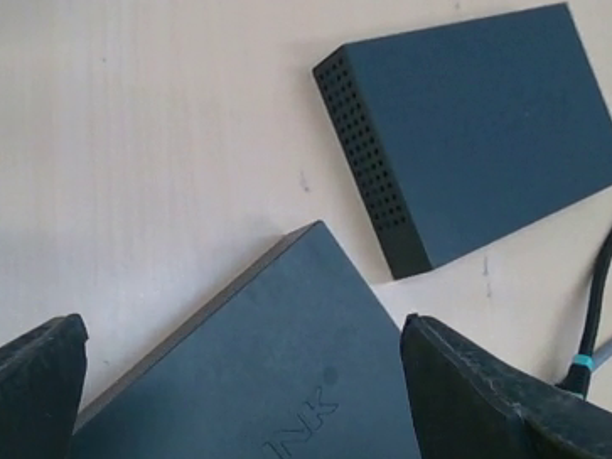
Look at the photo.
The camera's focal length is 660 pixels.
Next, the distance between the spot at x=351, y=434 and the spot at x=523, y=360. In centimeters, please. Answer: Around 12.2 cm, point to point.
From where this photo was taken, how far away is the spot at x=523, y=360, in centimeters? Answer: The depth is 31.4 cm.
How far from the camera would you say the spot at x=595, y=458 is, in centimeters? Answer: Its depth is about 6.9 cm.
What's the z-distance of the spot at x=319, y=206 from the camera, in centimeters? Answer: The camera is 27.3 cm from the spot at x=319, y=206.
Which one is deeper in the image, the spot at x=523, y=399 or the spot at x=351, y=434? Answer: the spot at x=351, y=434
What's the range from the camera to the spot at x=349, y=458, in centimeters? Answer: It's about 22.6 cm away.
